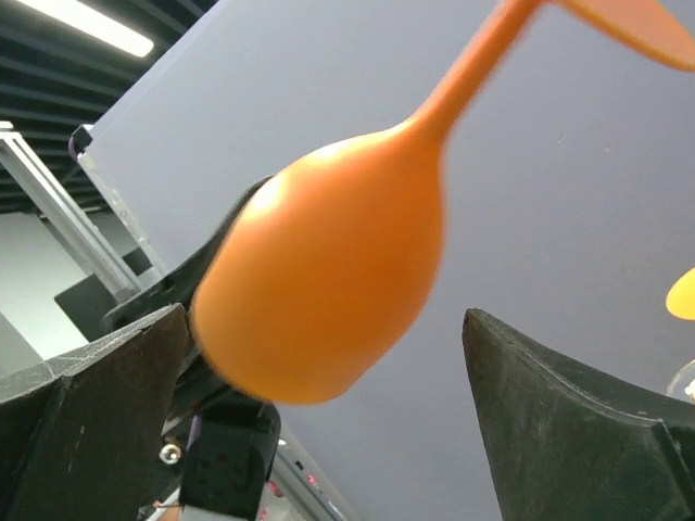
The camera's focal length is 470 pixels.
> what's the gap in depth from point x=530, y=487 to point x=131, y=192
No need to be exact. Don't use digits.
six hundred sixteen millimetres
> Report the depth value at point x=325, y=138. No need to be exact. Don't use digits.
six hundred sixteen millimetres
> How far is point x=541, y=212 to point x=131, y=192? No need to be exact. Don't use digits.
five hundred eighty-three millimetres
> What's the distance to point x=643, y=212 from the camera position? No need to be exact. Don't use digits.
five hundred fifty-seven millimetres
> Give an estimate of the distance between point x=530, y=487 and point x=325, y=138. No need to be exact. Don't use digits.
five hundred sixty-four millimetres
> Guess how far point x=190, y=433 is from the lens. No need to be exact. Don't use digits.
three hundred twenty-two millimetres
